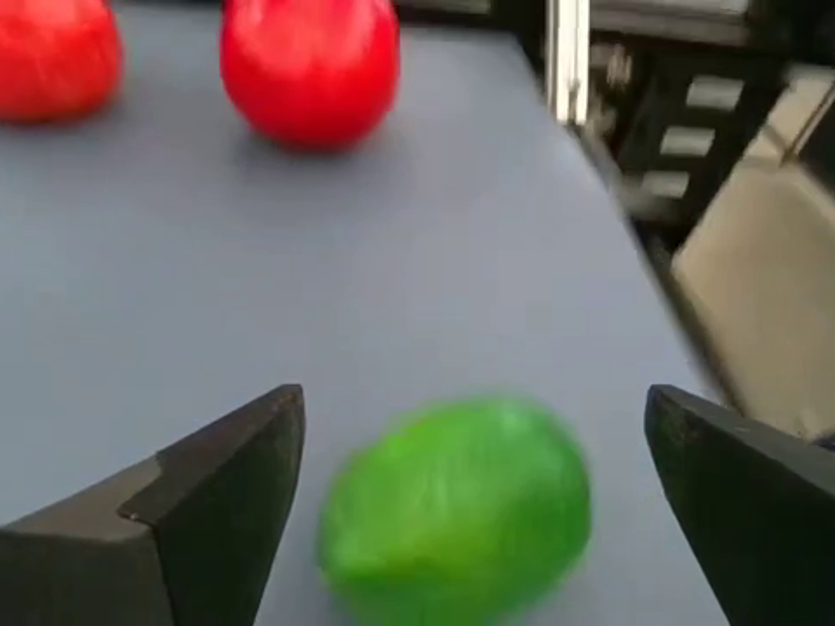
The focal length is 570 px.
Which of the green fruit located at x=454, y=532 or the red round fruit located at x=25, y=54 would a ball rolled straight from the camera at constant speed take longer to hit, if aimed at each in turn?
The red round fruit

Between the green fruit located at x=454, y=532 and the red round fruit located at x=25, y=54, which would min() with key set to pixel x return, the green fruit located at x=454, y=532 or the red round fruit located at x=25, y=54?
The red round fruit

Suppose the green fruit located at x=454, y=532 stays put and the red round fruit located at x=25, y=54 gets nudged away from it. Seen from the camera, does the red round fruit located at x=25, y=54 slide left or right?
Left

